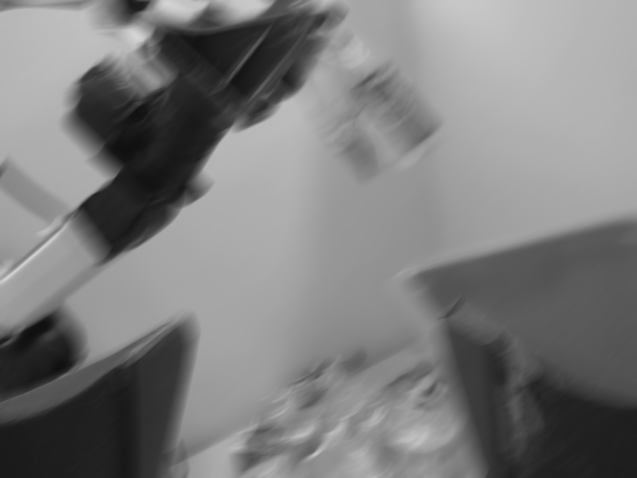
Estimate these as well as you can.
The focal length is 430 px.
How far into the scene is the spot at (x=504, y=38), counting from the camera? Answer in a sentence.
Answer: From the lens, the spot at (x=504, y=38) is about 30 inches away.
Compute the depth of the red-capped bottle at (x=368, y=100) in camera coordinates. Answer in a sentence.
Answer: The photo places the red-capped bottle at (x=368, y=100) at a depth of 12 inches.
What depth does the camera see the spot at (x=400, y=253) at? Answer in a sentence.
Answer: In camera coordinates, the spot at (x=400, y=253) has a depth of 42 inches.
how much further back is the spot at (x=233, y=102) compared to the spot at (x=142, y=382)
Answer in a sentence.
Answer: The extra depth of the spot at (x=233, y=102) over the spot at (x=142, y=382) is 8 inches.
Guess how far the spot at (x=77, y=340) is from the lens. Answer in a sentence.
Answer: The camera is separated from the spot at (x=77, y=340) by 19 inches.
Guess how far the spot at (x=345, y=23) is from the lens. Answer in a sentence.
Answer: Along the camera's viewing axis, the spot at (x=345, y=23) is 36 inches out.
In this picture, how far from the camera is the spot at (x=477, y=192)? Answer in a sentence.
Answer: The camera sees the spot at (x=477, y=192) at a depth of 36 inches.
